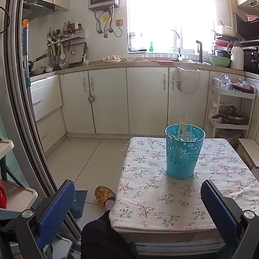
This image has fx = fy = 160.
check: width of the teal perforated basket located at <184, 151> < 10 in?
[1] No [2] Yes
2
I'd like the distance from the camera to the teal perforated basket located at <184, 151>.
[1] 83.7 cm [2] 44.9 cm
2
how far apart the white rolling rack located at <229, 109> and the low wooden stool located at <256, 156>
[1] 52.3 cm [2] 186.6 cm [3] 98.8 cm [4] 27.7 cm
1
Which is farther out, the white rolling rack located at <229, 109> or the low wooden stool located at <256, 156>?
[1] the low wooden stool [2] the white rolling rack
2
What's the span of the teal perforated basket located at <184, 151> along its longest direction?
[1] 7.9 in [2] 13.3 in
1
